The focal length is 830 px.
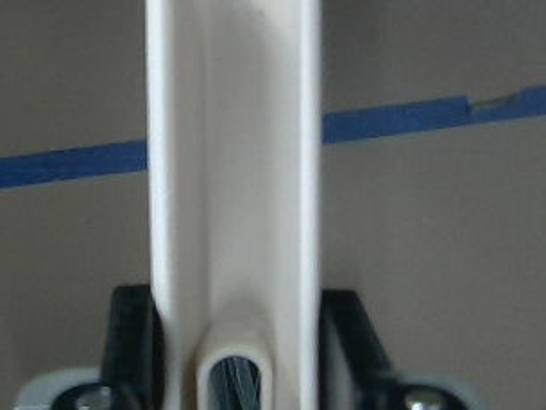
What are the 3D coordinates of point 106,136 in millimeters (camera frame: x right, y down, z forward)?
(-48, -19, 233)

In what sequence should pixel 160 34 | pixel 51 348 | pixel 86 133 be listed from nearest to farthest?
pixel 160 34 → pixel 86 133 → pixel 51 348

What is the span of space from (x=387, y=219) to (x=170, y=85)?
126mm

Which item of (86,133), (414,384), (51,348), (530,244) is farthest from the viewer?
(530,244)

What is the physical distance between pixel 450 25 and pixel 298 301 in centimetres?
11.9

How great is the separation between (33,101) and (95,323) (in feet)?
0.24

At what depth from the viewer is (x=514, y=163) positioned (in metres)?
0.26

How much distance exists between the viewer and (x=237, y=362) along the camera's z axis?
0.17 metres

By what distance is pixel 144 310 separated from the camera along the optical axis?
142mm

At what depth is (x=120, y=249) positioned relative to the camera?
247 millimetres

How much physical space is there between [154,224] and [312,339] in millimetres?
35

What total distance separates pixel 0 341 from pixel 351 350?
152 millimetres

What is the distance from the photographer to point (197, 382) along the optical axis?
158 mm

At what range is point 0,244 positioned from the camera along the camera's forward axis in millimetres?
239

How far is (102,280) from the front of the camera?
0.25 metres

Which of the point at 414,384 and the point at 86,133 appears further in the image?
the point at 86,133

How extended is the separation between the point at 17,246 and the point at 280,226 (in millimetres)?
111

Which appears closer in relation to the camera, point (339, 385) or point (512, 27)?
point (339, 385)

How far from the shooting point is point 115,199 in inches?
9.48

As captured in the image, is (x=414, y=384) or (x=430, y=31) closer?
(x=414, y=384)

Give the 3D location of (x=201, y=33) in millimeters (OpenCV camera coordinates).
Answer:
(-13, -33, 155)

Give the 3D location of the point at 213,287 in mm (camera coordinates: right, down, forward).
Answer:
(-12, 16, 162)

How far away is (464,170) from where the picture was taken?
0.858 ft
